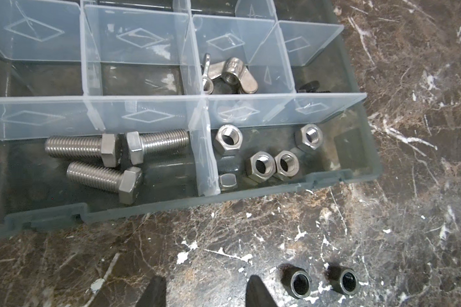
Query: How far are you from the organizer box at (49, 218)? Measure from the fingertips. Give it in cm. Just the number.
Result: 9.1
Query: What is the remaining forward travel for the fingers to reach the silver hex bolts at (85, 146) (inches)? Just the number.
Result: 3.5
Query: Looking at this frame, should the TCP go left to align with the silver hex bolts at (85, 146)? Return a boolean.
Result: true
